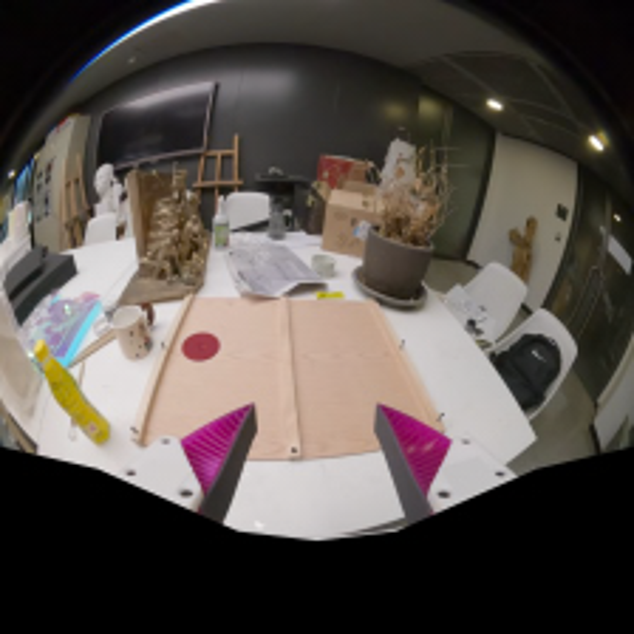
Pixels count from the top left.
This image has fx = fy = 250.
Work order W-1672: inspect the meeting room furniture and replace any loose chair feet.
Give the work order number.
W-1672
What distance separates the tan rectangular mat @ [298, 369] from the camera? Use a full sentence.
From the viewpoint of this photo, the tan rectangular mat @ [298, 369] is 50.9 cm away.
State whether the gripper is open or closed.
Open
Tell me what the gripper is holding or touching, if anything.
The gripper isn't holding anything.
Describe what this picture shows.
A wide-angle view of a cluttered white table in a dark-walled room, with a wooden board, a potted dried plant, a mug, papers and other items on it, and white chairs around it.
